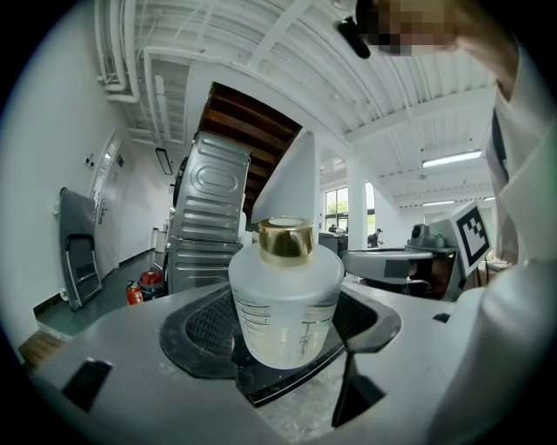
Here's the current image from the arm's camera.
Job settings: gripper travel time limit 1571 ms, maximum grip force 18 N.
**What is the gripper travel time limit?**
1571 ms

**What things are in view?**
Frosted bottle, folding chair, stairs, metal panels, door, ceiling lights, black-and-white marker

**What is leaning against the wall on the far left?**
A folded chair

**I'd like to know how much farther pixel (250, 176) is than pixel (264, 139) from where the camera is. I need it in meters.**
around 0.55m

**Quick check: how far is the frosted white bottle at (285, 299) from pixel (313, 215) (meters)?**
around 1.44m

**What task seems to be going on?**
A gripper seems to be reaching for or holding a frosted bottle with a gold neck.

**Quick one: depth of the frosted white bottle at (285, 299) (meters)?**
around 0.06m

